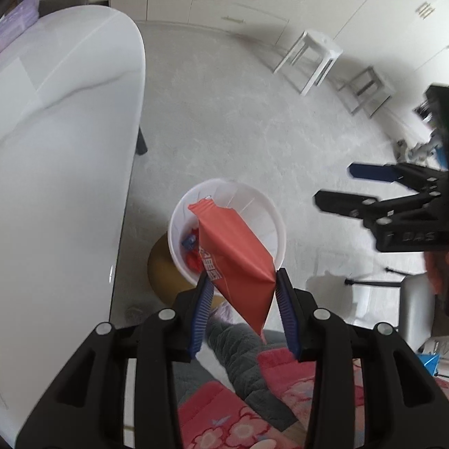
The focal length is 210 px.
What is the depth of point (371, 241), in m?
1.26
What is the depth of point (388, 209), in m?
0.14
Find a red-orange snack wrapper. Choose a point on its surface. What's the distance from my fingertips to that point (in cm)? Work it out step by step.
Where the fingertips would meet: at (242, 280), depth ≈ 13.1 cm
Red-orange snack wrapper: at (237, 261), depth ≈ 10.0 cm
Ahead = object depth − fingertip depth = 10.0 − 13.1 = -3.1 cm
Right of the fingertips ≈ -0.3 cm
Down from the fingertips ≈ -1.8 cm
Straight-line distance = √(ahead² + right² + down²) = √((-3.1)² + (-0.3)² + (-1.8)²) = 3.6 cm
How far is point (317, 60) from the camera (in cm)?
139.3
